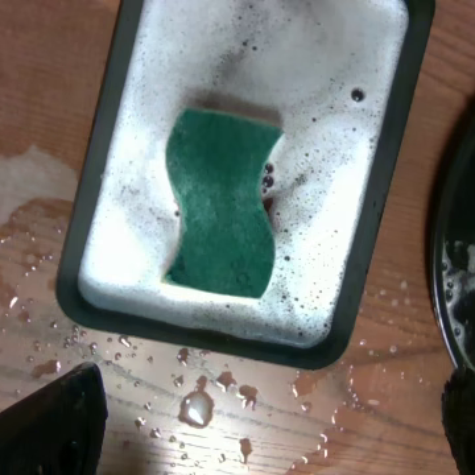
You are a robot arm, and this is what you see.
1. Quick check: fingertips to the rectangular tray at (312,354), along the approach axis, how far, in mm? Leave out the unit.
159
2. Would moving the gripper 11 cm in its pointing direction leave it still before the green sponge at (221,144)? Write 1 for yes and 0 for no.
1
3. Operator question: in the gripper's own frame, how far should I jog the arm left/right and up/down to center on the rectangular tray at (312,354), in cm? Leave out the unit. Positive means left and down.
(-2.6, 12.9)
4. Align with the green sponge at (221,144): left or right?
left
